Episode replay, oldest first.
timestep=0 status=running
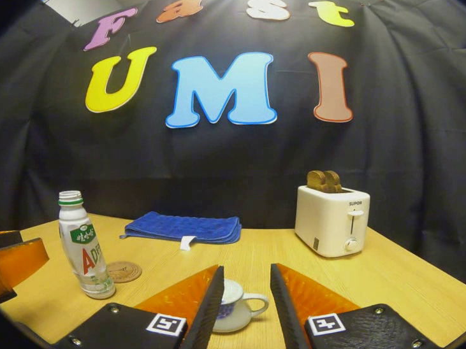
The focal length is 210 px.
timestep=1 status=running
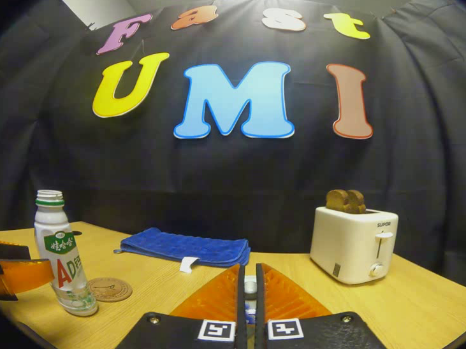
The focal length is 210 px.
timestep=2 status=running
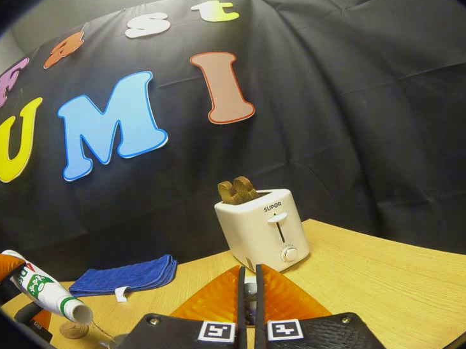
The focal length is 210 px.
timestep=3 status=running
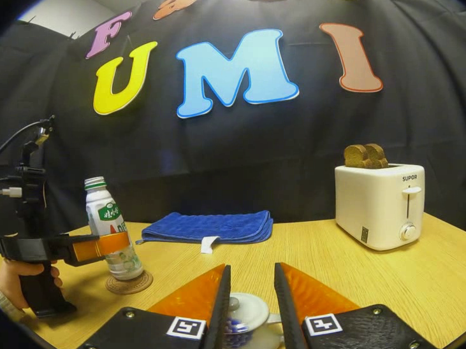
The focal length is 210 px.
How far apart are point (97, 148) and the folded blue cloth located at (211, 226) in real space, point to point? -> 50.0 cm
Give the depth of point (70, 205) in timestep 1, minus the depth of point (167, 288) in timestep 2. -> 23.4 cm
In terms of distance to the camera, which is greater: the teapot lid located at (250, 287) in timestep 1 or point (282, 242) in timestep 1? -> point (282, 242) in timestep 1
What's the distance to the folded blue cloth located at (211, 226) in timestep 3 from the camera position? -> 51.4 cm
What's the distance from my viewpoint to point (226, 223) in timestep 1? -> 59.2 cm
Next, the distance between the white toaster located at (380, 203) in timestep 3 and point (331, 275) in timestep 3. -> 14.3 cm
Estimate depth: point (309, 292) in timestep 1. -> 28.8 cm
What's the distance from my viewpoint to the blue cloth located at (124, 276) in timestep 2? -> 43.5 cm
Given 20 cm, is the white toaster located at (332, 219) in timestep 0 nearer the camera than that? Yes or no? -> no
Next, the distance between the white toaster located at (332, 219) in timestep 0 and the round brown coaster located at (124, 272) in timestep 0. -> 42.7 cm
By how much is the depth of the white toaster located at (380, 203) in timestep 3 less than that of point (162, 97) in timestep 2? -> 31.3 cm
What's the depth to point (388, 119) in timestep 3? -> 46.4 cm
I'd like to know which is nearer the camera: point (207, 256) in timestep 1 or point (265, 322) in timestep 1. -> point (265, 322) in timestep 1
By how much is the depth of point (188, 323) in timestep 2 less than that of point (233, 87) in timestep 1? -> 52.6 cm
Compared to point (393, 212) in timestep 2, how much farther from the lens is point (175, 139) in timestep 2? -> 16.0 cm
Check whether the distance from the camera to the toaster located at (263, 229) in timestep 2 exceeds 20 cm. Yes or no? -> yes
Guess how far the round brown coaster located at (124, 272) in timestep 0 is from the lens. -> 30.8 cm
